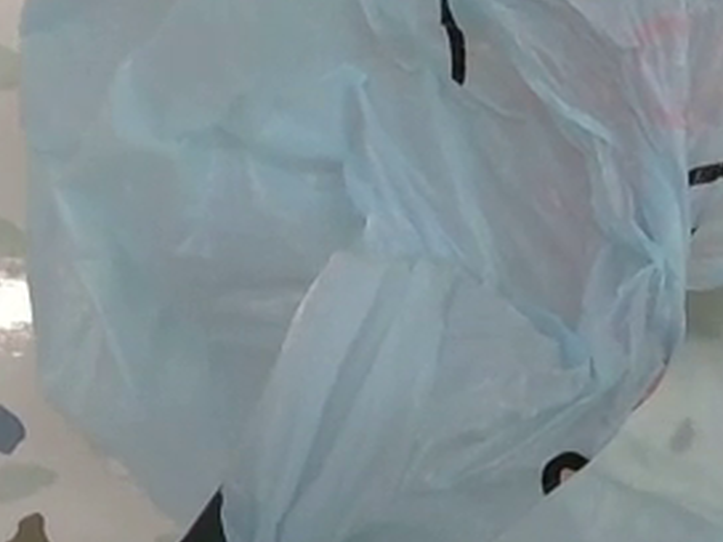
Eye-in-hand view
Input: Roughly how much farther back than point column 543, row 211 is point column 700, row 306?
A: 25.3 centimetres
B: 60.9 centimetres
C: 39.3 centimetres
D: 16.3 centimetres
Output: D
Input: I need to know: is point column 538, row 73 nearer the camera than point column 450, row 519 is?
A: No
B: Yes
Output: A
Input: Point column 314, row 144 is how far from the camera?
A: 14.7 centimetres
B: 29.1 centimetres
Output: A
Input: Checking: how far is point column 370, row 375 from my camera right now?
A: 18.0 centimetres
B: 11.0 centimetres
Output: B
